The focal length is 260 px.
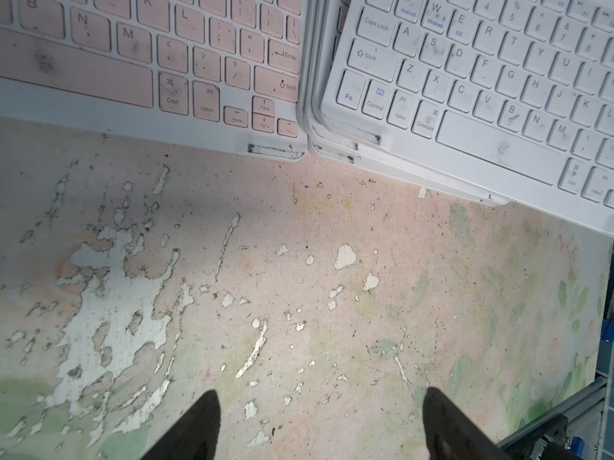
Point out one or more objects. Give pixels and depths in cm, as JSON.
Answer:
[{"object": "white-keyed keypad", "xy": [519, 87], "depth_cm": 16.6}]

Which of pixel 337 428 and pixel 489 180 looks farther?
pixel 337 428

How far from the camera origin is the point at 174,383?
158 mm

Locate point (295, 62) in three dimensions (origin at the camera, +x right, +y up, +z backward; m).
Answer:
(-0.006, 0.101, -0.172)

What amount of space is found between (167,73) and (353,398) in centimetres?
25.4

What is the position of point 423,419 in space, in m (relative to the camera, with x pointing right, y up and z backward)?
(0.042, -0.064, -0.087)

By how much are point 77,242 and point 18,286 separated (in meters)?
0.029

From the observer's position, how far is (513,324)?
12.49 inches

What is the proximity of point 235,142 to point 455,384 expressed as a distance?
0.321 m

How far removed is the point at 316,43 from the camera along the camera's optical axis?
0.166 metres

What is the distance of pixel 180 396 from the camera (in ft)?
0.525

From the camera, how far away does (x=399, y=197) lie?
0.723 feet

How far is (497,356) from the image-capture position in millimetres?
307

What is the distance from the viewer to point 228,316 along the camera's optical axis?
6.66 inches

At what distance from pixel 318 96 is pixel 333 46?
3.1 centimetres

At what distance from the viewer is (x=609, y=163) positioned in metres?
0.167

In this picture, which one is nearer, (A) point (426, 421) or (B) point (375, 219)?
(A) point (426, 421)

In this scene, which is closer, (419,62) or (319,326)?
(419,62)
